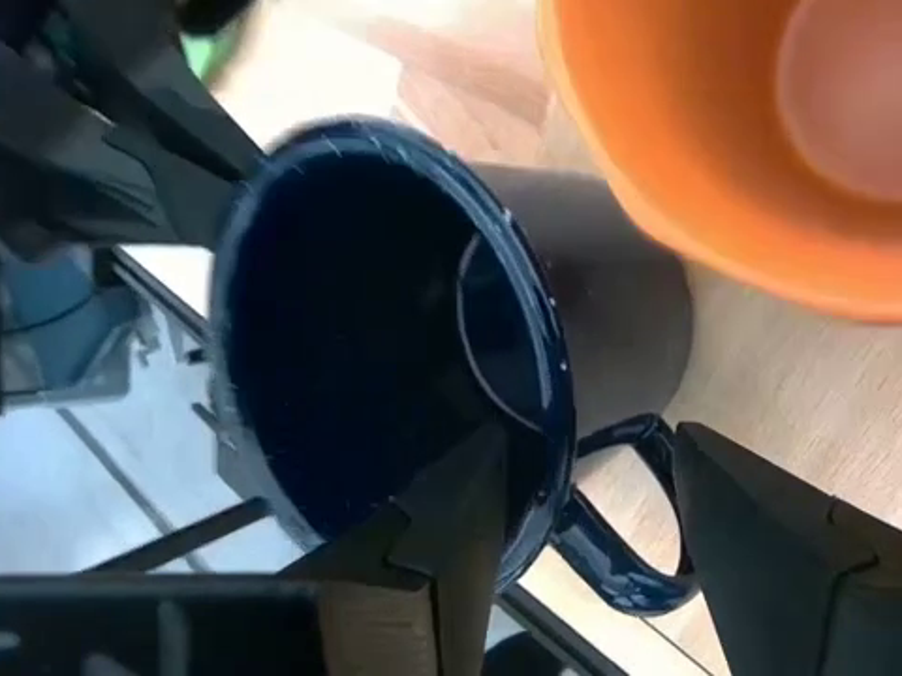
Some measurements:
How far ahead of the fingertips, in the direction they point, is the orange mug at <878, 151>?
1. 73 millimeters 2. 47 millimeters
2

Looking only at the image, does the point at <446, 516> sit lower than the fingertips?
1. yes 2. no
1

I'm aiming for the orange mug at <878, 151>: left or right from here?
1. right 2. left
1

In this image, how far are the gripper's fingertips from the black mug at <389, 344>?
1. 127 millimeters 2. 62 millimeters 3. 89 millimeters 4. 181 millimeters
3

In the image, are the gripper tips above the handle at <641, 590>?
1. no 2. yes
2

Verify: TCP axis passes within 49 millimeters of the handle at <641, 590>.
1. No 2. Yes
2

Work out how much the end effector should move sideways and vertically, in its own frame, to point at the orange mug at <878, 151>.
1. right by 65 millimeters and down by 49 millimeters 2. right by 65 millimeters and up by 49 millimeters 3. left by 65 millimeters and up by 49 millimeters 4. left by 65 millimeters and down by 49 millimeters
2

